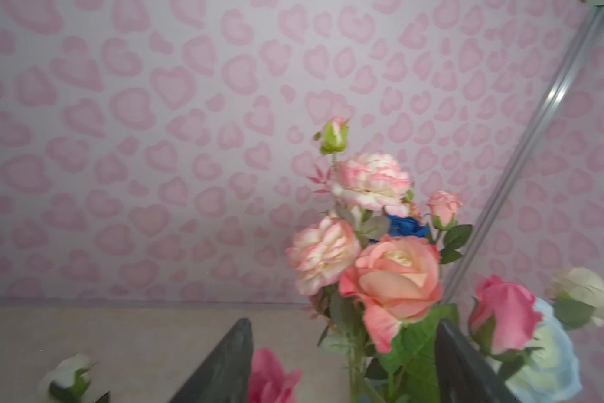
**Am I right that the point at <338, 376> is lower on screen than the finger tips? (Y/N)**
Y

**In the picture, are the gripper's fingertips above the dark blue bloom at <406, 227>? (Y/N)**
N

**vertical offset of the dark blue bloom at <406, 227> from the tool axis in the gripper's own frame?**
down by 12.1 centimeters

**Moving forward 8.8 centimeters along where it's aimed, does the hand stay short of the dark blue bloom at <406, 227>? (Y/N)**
Y

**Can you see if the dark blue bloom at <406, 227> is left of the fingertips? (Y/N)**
N

